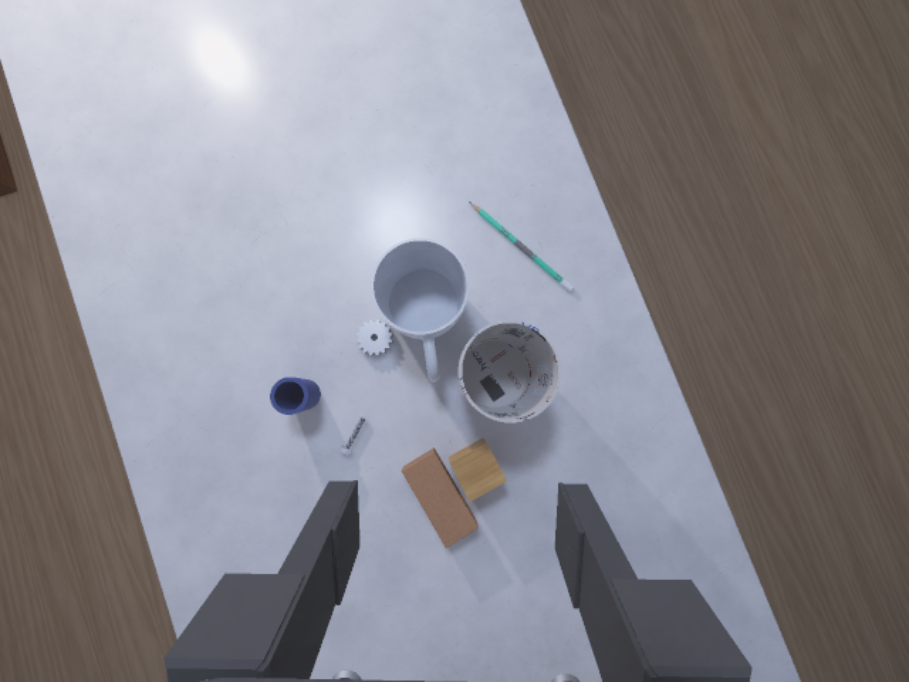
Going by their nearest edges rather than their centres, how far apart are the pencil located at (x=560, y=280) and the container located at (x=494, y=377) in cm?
8 cm
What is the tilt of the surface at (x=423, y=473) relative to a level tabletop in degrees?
0 deg
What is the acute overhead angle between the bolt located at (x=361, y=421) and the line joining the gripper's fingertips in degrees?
62 deg
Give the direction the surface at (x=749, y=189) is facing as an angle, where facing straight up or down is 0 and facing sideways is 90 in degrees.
0 deg
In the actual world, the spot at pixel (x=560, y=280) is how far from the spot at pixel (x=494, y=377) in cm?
12 cm
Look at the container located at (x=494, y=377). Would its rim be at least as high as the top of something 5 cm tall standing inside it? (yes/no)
yes
